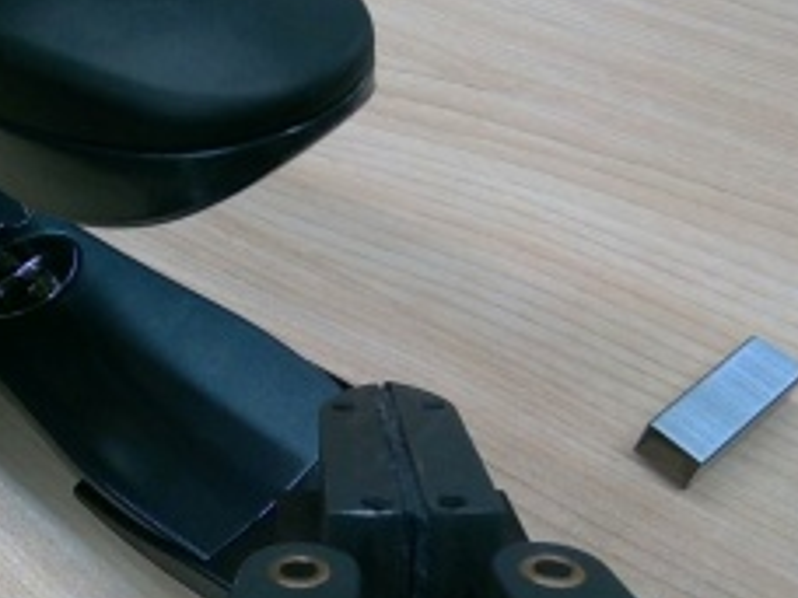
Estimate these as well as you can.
Would the small silver block @ (712, 414) make it through a 0.03 meters-wide passage? (yes/no)
yes
What is the distance between the camera and the small silver block @ (712, 414), in meters?
0.147
